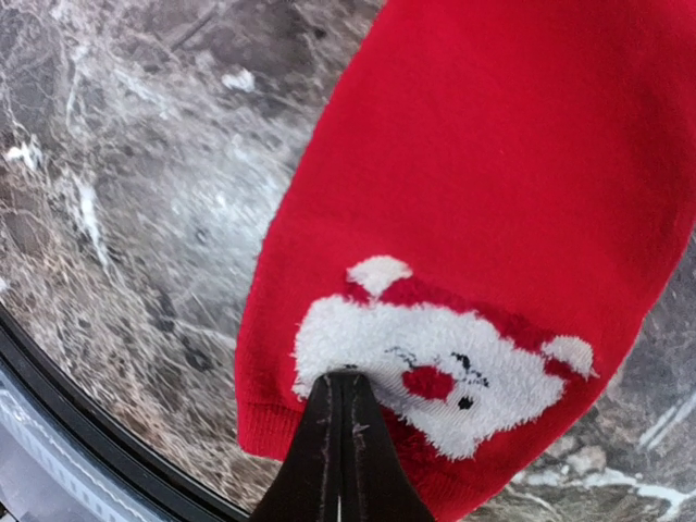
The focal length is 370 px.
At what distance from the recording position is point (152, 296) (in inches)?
3.96

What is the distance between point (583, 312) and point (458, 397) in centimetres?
3.2

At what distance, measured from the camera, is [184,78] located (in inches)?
3.14

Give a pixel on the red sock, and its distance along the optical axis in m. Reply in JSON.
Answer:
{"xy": [491, 163], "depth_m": 0.061}

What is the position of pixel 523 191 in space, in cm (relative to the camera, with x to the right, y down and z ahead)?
(3.4, -1.3, 6.1)

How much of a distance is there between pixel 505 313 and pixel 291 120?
6.0cm

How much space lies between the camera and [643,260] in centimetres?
5.7

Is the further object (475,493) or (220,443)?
(220,443)

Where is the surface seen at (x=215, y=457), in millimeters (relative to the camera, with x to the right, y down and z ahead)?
(-43, 69, 115)

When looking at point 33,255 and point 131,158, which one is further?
point 33,255

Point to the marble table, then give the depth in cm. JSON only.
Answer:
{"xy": [132, 216], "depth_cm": 9.5}

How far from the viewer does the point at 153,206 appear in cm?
9.2

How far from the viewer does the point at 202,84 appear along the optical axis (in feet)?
0.260

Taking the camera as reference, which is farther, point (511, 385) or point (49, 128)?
point (49, 128)

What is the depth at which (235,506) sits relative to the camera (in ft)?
0.403

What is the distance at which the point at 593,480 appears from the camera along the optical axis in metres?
0.083

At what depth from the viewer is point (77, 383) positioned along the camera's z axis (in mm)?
128

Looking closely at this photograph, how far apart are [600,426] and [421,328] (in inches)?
2.55

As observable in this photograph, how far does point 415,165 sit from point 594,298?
0.147 feet
